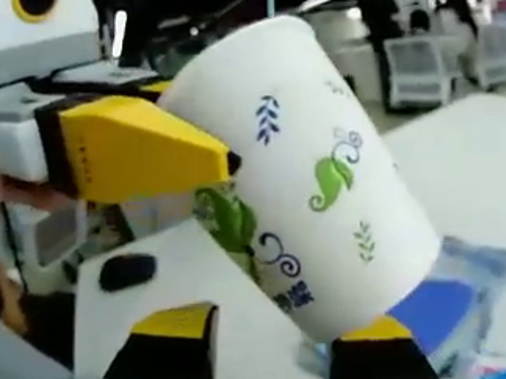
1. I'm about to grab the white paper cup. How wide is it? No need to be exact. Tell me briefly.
About 5 centimetres across.
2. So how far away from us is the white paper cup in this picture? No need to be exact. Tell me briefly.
8 centimetres or so.
